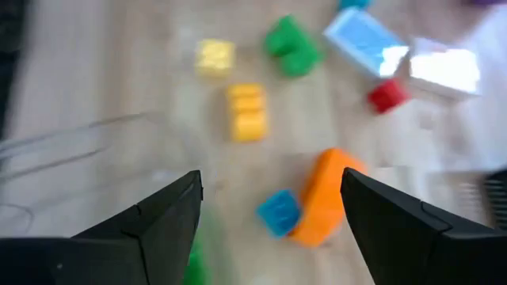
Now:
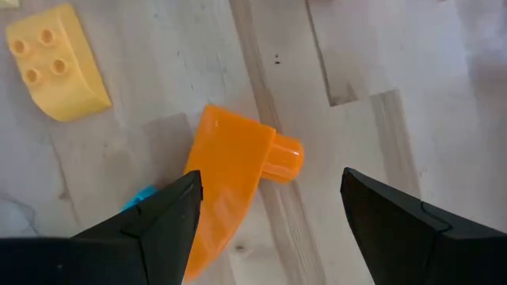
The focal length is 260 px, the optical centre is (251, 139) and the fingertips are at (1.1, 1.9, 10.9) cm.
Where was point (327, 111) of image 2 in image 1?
[375, 170]
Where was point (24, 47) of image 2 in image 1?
[238, 96]
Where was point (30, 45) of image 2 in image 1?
[241, 96]
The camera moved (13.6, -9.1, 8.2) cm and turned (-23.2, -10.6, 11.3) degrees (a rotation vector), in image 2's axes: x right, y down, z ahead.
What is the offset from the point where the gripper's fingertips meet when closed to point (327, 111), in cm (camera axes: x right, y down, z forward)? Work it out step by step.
Same point in image 1: (375, 170)
Lens distortion: small
With the camera's turn undone = (375, 170) rotated by (23.2, 10.6, -11.3) degrees = (444, 24)
Shift in x = 444 - 327 = 117 px
Pixels from centre = 444 - 251 = 193 px
Depth = (focal length * move right - pixels from centre * move ahead) / shift = (260 * 13.6 - 193 * 8.2) / 117 = (3536 - 1582.6) / 117 = 1953.4 / 117 = 16.7 cm
Right of the camera = (x - centre x) * depth / focal length = (327 - 251) * 16.7 / 260 = 4.9 cm
Down from the camera = (y - centre y) * depth / focal length = (111 - 139) * 16.7 / 260 = -1.8 cm
From the fingertips = (right, down, depth) - fingertips = (4.9, -1.8, 16.7) - (1.1, 1.9, 10.9) = (3.8, -3.7, 5.8) cm
Between the fingers? no
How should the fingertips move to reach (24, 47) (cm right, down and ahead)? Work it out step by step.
Same point in image 1: (238, 96)
Lens distortion: small
With the camera's turn undone = (238, 96) rotated by (23.2, 10.6, -11.3) degrees = (267, -28)
Shift in x = 267 - 24 = 243 px
Pixels from centre = 267 - 251 = 16 px
Depth = (focal length * move right - pixels from centre * move ahead) / shift = (260 * 13.6 - 16 * 8.2) / 243 = (3536 - 131.2) / 243 = 3404.8 / 243 = 14.0 cm
Right of the camera ≈ -12.5 cm
Down from the camera ≈ -5.1 cm
From the fingertips = (right, down, depth) - fingertips = (-12.5, -5.1, 14.0) - (1.1, 1.9, 10.9) = (-13.6, -7.0, 3.1) cm
Between the fingers? no
